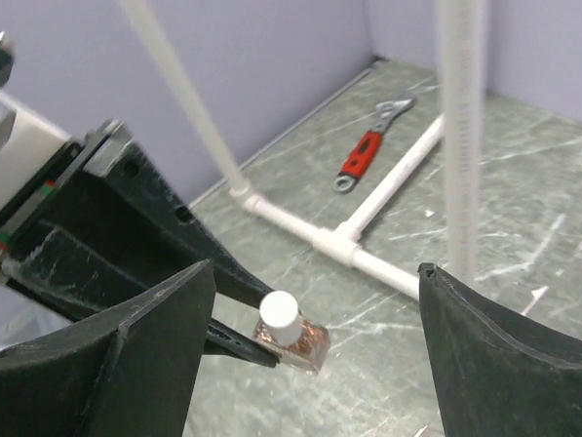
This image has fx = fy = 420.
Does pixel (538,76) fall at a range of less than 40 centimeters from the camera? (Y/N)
N
